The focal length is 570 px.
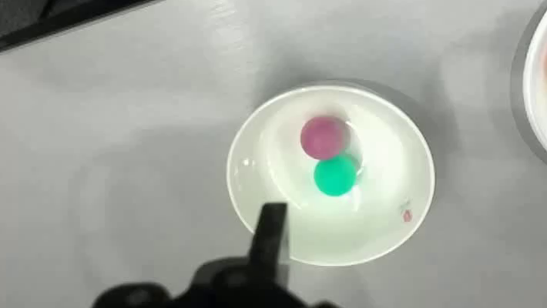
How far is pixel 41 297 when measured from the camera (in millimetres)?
703

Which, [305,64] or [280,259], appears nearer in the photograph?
[280,259]

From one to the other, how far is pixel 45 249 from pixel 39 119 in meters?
0.164

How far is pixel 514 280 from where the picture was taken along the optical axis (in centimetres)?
58.7

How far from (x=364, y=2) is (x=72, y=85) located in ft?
0.962

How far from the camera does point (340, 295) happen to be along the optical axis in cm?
63.1

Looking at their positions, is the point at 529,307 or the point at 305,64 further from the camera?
the point at 529,307

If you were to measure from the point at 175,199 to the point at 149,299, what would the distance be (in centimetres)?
50.5

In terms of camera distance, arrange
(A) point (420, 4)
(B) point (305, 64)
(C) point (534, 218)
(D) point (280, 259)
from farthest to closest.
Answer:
(C) point (534, 218) → (B) point (305, 64) → (A) point (420, 4) → (D) point (280, 259)

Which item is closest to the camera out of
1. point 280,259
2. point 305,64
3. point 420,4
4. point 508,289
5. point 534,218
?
point 280,259

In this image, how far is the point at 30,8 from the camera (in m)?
1.442

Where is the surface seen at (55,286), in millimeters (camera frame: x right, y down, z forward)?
(-253, 154, 691)

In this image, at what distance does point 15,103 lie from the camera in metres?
0.588

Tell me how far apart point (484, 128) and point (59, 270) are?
0.498m

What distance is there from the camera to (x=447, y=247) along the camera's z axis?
580 mm

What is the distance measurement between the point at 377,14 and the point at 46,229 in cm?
43.3

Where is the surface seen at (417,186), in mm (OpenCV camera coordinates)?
(130, 30, 500)

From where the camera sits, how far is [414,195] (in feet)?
1.646

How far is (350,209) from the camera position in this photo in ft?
1.816

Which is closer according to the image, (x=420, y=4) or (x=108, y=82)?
(x=420, y=4)

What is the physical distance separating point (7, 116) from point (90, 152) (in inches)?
3.42

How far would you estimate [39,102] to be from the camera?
1.910ft

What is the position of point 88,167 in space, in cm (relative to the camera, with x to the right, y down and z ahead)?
(-19.0, 1.4, 60.9)
